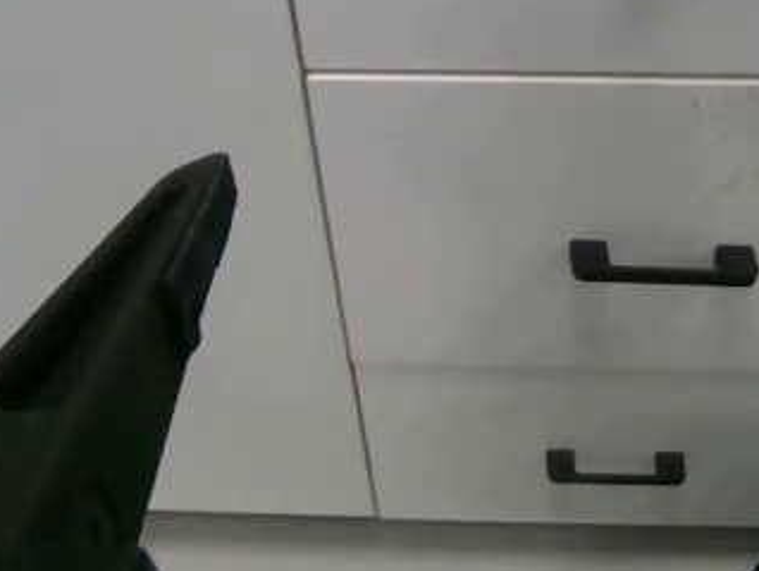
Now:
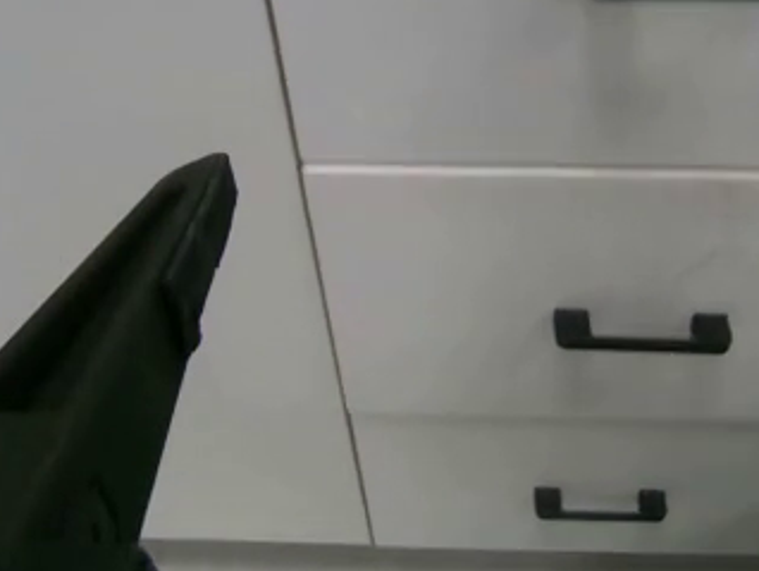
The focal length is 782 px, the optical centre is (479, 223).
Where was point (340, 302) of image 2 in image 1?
[344, 232]
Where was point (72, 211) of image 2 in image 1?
[61, 128]
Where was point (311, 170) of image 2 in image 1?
[317, 78]
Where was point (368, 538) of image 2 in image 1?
[372, 509]
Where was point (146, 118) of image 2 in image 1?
[140, 18]
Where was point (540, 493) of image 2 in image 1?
[552, 455]
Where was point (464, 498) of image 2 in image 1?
[473, 460]
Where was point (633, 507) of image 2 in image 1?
[650, 470]
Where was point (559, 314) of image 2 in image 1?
[576, 245]
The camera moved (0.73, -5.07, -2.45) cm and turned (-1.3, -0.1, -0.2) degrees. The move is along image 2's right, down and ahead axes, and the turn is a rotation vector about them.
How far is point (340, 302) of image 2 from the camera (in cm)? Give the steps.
Same point in image 1: (344, 232)
Lens distortion: small
Without the rotation = (344, 232) rotated by (1.3, 0.1, 0.2) degrees = (345, 214)
Parallax in y = 214 − 302 = -88 px
Pixels from centre = 214 − 223 = -9 px
Depth = (focal length × move down − pixels from centre × move ahead) ÷ parallax = (782 × (-5.07) − (-9) × (-2.45)) ÷ (-88) = (-3964.74 − 22.05) ÷ (-88) = -3986.79 ÷ (-88) = 45.3 cm
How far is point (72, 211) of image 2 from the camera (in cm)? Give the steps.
Same point in image 1: (61, 128)
Lens distortion: small
Without the rotation = (61, 128) rotated by (1.3, 0.1, 0.2) degrees = (62, 109)
Parallax in y = 109 − 211 = -102 px
Pixels from centre = 109 − 223 = -114 px
Depth = (focal length × move down − pixels from centre × move ahead) ÷ parallax = (782 × (-5.07) − (-114) × (-2.45)) ÷ (-102) = (-3964.74 − 279.3) ÷ (-102) = -4244.04 ÷ (-102) = 41.6 cm
